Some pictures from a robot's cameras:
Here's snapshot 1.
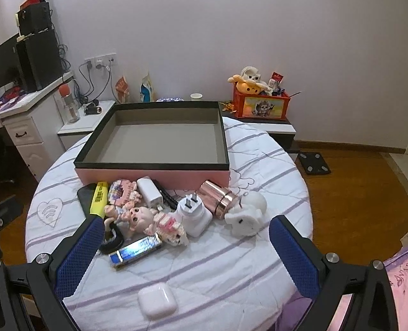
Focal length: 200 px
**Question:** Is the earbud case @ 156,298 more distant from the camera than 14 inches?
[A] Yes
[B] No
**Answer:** B

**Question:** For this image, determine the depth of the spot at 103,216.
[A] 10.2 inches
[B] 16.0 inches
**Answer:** A

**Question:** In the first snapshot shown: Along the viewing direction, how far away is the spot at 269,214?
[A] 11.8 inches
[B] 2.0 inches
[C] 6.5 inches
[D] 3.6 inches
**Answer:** A

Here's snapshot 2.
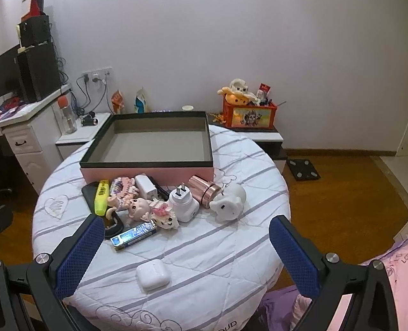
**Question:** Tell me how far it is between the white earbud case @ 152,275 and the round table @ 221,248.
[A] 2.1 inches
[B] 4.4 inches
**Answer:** B

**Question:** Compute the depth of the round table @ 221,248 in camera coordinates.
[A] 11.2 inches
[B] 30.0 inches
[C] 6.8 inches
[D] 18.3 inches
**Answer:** A

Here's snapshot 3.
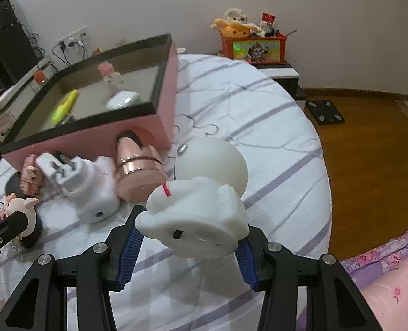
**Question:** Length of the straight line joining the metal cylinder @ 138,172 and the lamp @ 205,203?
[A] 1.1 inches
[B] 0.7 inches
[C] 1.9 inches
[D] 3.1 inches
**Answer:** D

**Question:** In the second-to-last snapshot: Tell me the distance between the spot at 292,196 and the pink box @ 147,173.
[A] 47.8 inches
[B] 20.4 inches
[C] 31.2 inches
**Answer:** A

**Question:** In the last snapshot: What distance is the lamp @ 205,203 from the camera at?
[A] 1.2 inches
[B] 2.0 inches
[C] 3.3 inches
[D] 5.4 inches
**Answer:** C

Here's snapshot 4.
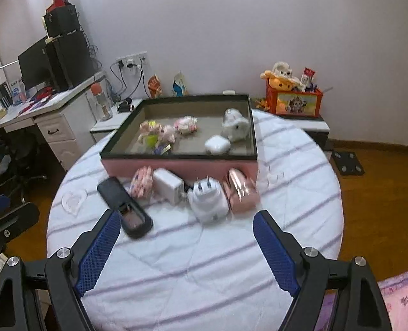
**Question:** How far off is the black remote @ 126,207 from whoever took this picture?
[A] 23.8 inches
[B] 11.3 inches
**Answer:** B

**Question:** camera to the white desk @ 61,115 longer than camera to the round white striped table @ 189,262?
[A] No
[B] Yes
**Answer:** B

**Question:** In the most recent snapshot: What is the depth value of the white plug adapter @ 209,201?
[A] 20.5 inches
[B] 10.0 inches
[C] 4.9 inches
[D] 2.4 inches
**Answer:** B

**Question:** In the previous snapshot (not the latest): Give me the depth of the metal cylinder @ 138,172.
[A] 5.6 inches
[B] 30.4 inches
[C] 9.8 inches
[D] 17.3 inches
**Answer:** A

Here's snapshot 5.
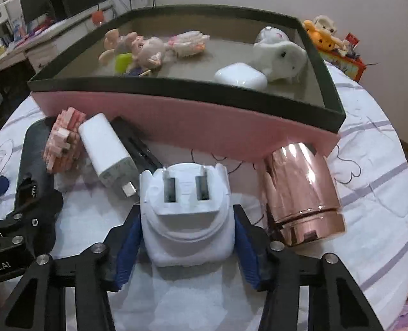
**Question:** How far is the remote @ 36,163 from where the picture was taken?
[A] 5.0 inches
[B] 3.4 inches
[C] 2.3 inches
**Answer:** A

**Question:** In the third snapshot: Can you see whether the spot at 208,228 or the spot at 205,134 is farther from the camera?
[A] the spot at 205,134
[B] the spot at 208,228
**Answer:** A

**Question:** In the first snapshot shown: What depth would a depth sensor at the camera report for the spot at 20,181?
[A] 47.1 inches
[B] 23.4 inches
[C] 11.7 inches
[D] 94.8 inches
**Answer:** A

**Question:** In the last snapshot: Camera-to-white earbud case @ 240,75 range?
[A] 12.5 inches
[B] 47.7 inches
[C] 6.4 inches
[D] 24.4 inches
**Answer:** C

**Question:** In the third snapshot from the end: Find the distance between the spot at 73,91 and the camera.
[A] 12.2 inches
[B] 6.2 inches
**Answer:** A

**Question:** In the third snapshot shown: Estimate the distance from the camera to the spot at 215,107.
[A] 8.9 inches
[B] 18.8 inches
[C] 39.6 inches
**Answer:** A

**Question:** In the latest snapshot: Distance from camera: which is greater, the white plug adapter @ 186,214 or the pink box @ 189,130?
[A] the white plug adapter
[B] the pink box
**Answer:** B

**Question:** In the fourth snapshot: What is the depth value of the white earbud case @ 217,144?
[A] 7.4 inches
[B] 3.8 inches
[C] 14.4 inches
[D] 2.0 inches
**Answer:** C

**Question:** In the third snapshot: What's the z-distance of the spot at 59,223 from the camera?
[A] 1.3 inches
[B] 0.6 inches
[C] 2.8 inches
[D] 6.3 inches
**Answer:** D

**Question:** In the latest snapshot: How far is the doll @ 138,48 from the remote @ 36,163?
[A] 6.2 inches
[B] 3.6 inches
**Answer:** A

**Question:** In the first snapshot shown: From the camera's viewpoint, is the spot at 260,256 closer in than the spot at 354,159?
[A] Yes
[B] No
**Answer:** A

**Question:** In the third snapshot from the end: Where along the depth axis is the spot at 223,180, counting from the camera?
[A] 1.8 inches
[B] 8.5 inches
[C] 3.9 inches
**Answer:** C

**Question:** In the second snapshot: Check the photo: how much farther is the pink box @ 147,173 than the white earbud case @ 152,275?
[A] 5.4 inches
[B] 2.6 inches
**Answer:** A

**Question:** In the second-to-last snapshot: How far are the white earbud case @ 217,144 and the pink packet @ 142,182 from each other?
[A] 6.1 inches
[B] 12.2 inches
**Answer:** A

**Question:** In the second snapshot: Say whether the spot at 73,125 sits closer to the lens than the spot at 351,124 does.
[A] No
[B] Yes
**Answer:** B

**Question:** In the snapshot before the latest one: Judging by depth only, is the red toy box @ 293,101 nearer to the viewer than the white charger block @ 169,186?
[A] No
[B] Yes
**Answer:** A

